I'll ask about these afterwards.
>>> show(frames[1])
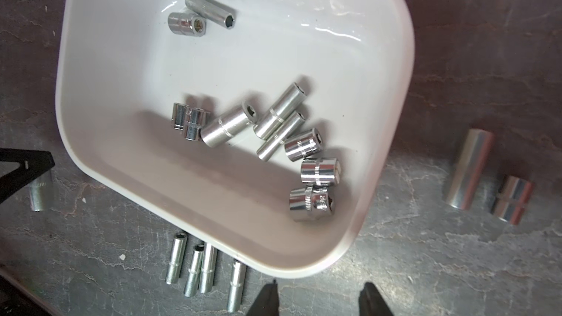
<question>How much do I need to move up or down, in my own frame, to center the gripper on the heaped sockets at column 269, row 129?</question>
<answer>18 mm up.</answer>
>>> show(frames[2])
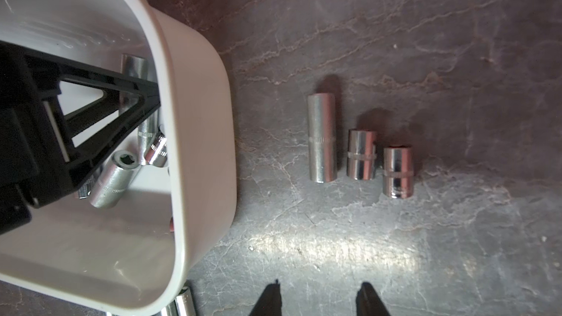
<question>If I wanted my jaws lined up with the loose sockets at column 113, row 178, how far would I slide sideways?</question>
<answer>160 mm to the left.</answer>
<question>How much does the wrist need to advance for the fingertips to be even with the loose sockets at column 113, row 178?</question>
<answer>About 105 mm.</answer>
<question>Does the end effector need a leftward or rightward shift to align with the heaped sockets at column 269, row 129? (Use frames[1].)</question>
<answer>Left.</answer>
